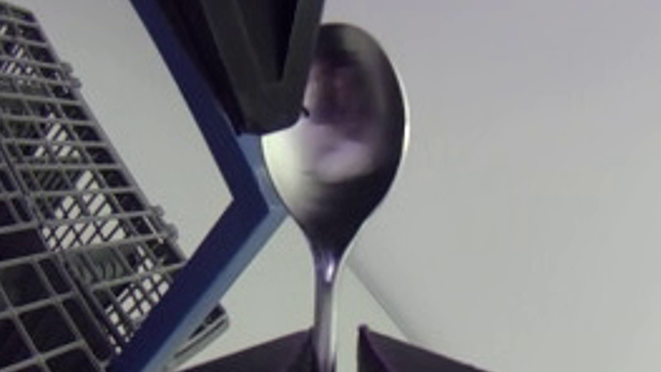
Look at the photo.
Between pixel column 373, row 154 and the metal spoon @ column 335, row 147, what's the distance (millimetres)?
8

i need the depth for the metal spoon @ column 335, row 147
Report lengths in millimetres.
114

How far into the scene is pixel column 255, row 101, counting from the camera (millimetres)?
105

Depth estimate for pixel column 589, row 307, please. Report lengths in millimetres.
621

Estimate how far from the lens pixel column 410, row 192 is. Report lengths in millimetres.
688

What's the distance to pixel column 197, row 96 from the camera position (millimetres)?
156

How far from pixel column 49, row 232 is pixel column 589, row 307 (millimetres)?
607

